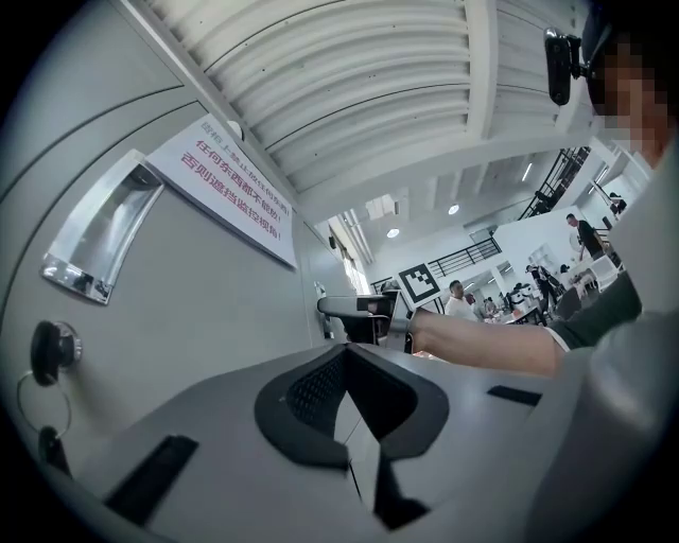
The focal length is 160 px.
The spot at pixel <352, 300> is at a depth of 0.240 meters.
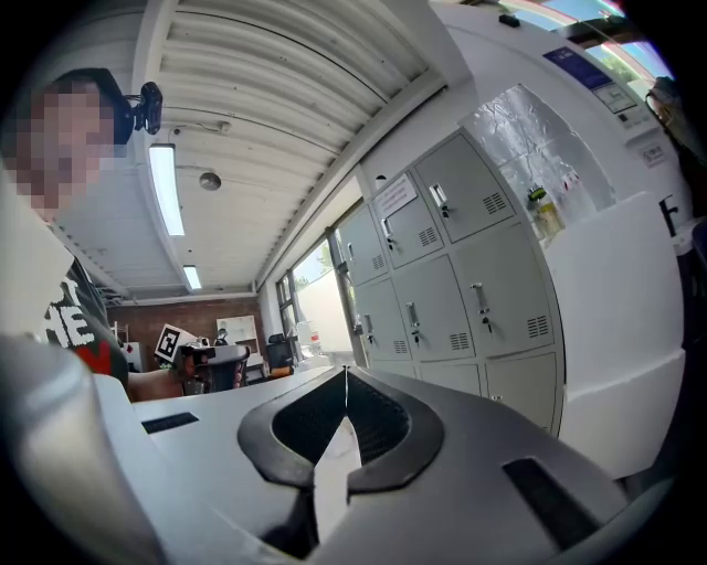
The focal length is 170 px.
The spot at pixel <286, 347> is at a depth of 2.867 meters.
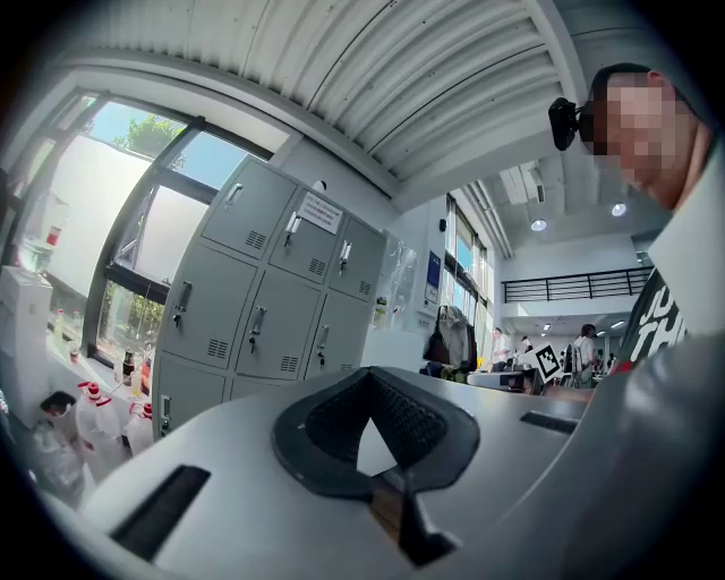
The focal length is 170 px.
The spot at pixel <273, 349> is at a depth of 0.633 meters.
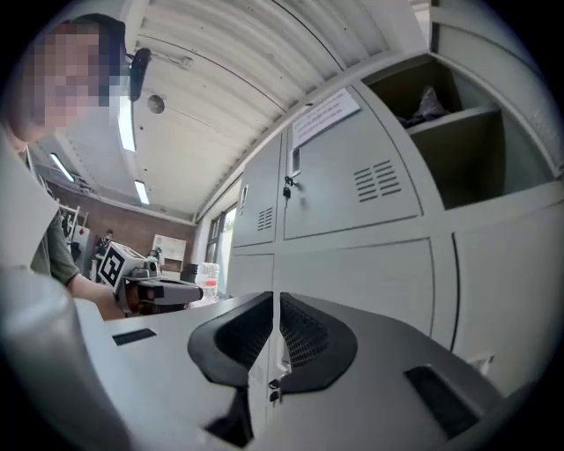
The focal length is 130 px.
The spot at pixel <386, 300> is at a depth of 0.132 meters.
